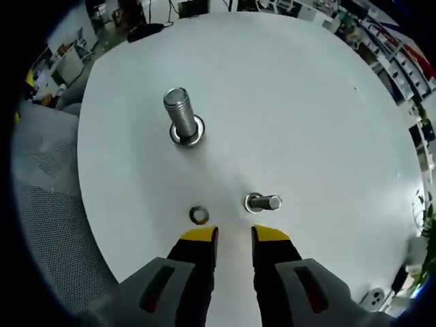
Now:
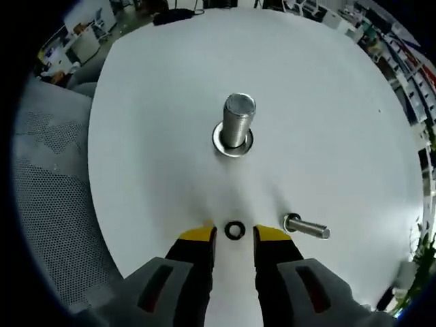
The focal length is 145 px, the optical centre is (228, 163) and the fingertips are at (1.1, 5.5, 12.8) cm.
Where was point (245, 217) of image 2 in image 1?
[210, 202]
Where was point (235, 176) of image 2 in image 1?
[196, 165]
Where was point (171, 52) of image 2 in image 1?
[145, 66]
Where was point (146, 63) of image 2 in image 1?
[124, 79]
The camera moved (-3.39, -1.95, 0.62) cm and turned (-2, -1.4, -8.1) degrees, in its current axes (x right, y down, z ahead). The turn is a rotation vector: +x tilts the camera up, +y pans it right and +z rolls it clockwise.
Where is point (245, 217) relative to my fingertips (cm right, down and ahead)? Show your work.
Match in image 1: (210, 202)
Lens distortion: small
Without the rotation = (210, 202) rotated by (2, 1.4, 8.1) degrees = (209, 194)
Parallax in x = 209 − 245 = -36 px
Pixels from centre = 209 − 228 = -19 px
Depth = (focal length × move right − pixels from centre × move ahead) / parallax = (145 × (-3.39) − (-19) × 0.62) / (-36) = (-491.55 − (-11.78)) / (-36) = -479.77 / (-36) = 13.3 cm
Right of the camera ≈ 1.7 cm
Down from the camera ≈ 5.2 cm
Offset = (right, down, depth) − fingertips = (1.7, 5.2, 13.3) − (1.1, 5.5, 12.8) = (0.6, -0.3, 0.5) cm
Between the fingers? maybe
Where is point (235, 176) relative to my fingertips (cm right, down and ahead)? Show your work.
Match in image 1: (196, 165)
Lens distortion: small
Without the rotation = (196, 165) rotated by (2, 1.4, 8.1) degrees = (200, 156)
Parallax in x = 200 − 235 = -35 px
Pixels from centre = 200 − 228 = -28 px
Depth = (focal length × move right − pixels from centre × move ahead) / parallax = (145 × (-3.39) − (-28) × 0.62) / (-35) = (-491.55 − (-17.36)) / (-35) = -474.19 / (-35) = 13.5 cm
Right of the camera = (x − centre x) × depth / focal length = (235 − 228) × 13.5 / 145 = 0.7 cm
Down from the camera = (y − centre y) × depth / focal length = (176 − 163) × 13.5 / 145 = 1.2 cm
Offset = (right, down, depth) − fingertips = (0.7, 1.2, 13.5) − (1.1, 5.5, 12.8) = (-0.4, -4.3, 0.7) cm
Between the fingers? no
